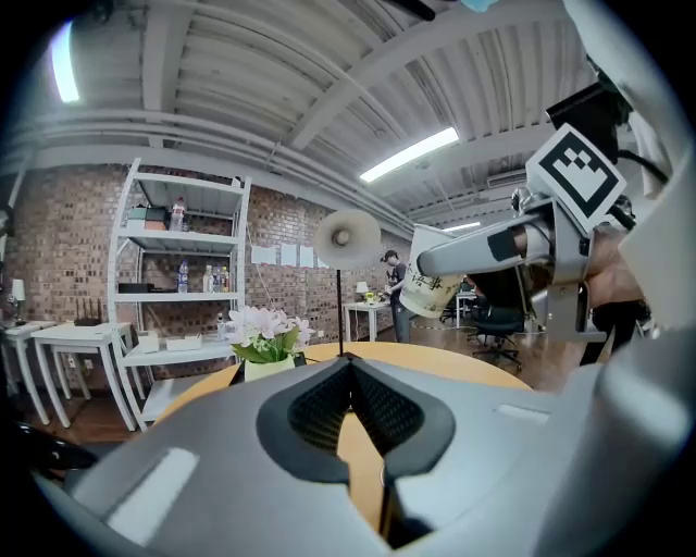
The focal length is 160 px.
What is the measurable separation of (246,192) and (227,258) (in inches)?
29.63

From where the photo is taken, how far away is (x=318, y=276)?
2301 mm

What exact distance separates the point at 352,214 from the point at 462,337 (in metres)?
3.303

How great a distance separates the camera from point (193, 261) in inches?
49.39

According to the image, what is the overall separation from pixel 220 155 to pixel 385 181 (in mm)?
2385

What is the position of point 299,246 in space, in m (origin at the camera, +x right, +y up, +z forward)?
(-0.620, 0.416, 2.126)

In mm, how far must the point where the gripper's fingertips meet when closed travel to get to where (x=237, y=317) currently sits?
295

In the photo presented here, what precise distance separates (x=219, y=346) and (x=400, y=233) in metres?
4.305

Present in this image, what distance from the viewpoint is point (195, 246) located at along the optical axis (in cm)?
108.6

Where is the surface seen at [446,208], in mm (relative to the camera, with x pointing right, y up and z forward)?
(2257, 1559, 3202)

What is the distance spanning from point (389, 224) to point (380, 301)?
2032 mm

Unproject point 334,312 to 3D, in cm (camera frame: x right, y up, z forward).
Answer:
(-17.8, -53.9, 245.9)

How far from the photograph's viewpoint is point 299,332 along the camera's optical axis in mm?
408

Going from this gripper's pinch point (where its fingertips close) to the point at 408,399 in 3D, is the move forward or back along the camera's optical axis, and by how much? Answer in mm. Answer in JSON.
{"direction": "back", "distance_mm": 50}

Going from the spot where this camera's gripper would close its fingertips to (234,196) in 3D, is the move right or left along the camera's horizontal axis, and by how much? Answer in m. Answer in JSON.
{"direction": "left", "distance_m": 0.932}

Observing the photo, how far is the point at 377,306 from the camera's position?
2302mm

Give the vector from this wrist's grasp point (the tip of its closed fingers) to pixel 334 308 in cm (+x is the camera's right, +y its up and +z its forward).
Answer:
(-18.6, -41.9, 235.5)

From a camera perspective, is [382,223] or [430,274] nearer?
[430,274]

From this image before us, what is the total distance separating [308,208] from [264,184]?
0.686 meters

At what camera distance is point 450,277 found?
13.4 centimetres

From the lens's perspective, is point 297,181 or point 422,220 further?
point 422,220

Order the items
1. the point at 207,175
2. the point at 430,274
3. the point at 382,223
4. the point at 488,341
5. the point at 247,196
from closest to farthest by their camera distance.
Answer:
1. the point at 430,274
2. the point at 247,196
3. the point at 207,175
4. the point at 488,341
5. the point at 382,223

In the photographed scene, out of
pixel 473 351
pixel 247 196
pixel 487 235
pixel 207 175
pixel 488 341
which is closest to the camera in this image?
pixel 487 235

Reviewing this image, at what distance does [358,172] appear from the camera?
2465 mm

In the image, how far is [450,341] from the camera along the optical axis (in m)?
2.483

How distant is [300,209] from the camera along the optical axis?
7.101 ft
